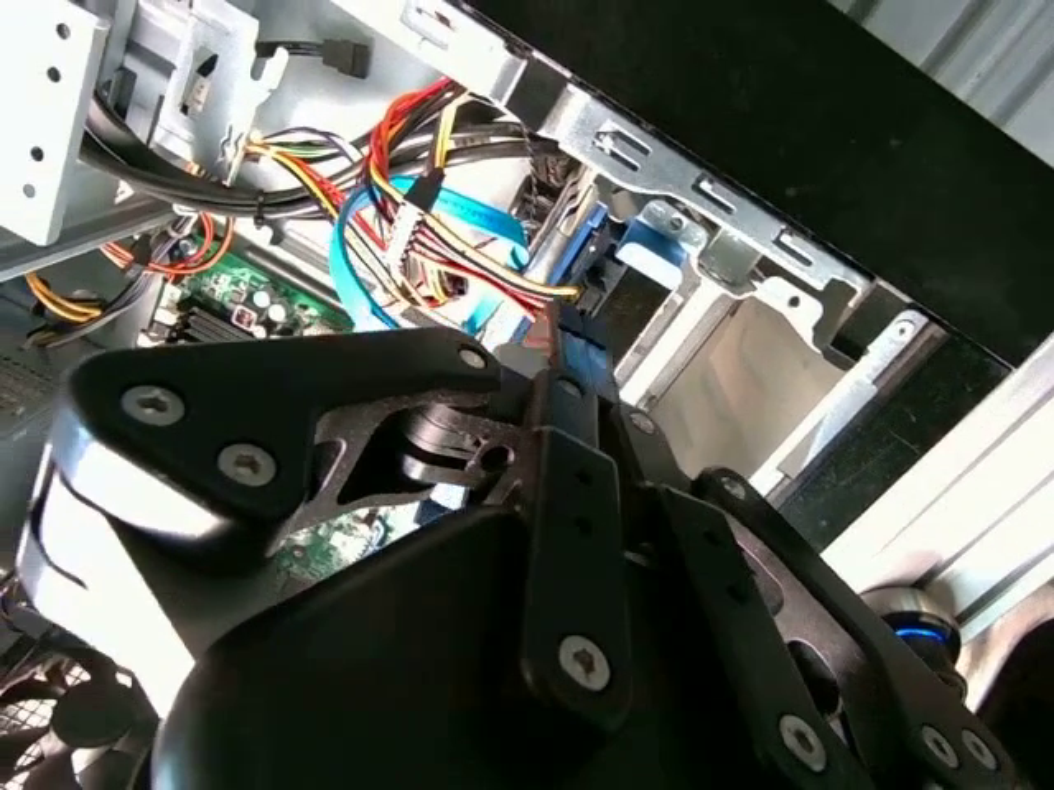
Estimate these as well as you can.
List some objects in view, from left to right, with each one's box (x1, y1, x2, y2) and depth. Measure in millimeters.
black cooling fan: [0, 647, 156, 790]; 328 mm
multicolored wire bundle: [25, 214, 234, 347]; 299 mm
black cable connector: [130, 235, 153, 268]; 285 mm
green circuit board: [183, 255, 352, 336]; 331 mm
green circuit board: [275, 510, 389, 583]; 402 mm
black cable connector: [321, 40, 372, 79]; 289 mm

